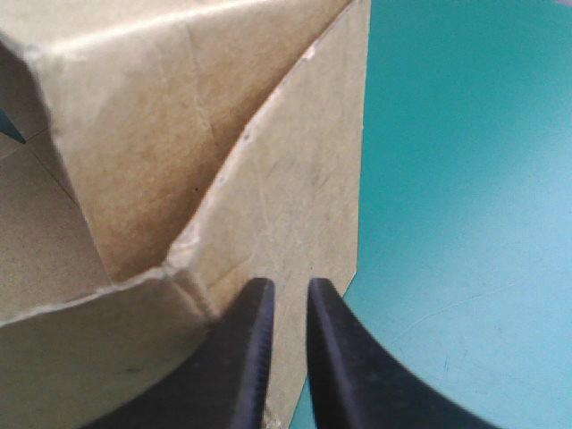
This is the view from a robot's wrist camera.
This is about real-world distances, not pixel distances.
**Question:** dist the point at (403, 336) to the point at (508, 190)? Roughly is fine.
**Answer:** about 5 inches

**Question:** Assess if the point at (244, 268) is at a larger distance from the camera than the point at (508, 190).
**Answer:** nope

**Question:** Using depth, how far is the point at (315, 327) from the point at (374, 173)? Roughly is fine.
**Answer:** about 9 inches

